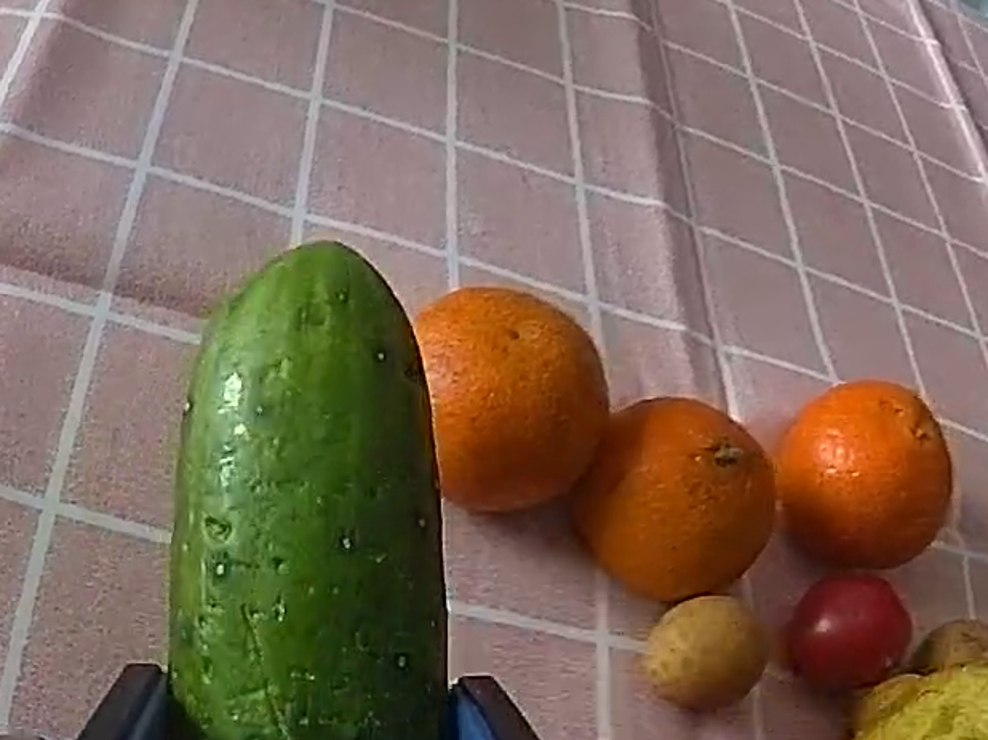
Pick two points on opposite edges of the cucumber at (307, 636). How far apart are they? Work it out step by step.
True size ≈ 3.1 cm
Edge pixels: (167, 641), (447, 632)
Apparent size = √((447 − 167)² + (641 − 632)²) = 280 px
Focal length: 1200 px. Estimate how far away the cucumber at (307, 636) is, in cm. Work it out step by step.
Distance = focal length × true size ÷ apparent size = 1200 × 3.1 ÷ 280 = 13.3 cm
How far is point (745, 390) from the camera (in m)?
0.292
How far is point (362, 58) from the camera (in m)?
0.323
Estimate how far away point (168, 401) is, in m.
0.238
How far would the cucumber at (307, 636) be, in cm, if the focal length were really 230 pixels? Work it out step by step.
Distance = focal length × true size ÷ apparent size = 230 × 3.1 ÷ 280 = 2.5 cm
